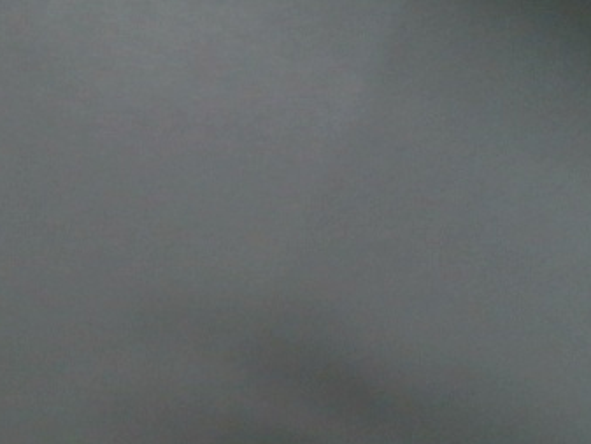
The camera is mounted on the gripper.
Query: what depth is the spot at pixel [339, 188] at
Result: About 19.0 in.
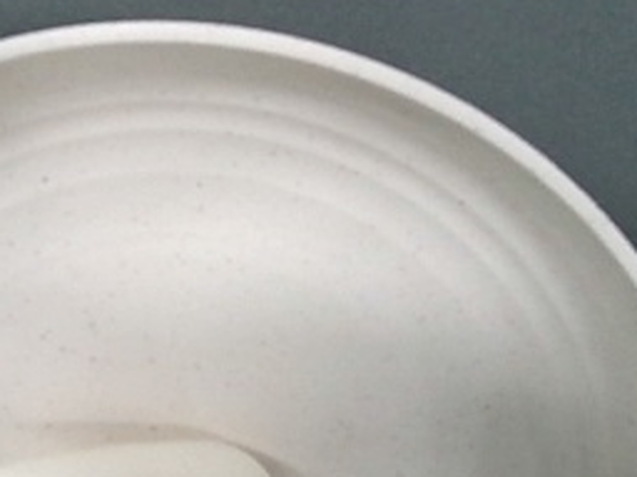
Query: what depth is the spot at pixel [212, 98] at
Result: About 6.7 in.
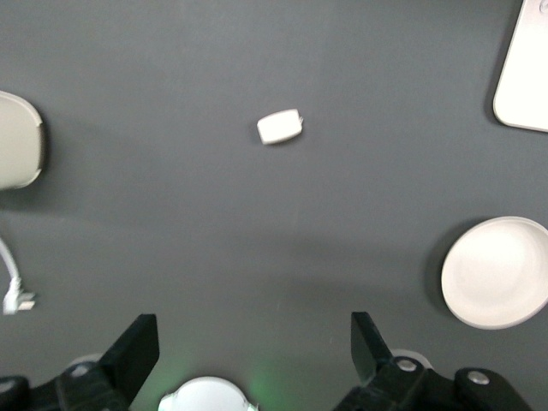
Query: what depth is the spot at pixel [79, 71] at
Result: About 19.3 in.
